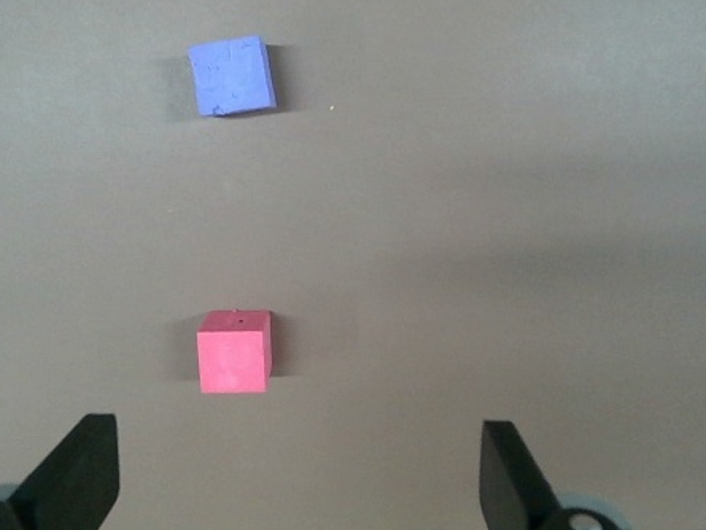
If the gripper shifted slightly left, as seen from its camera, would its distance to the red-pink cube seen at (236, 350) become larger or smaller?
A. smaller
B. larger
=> A. smaller
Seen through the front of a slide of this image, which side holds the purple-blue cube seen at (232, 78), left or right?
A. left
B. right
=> A. left
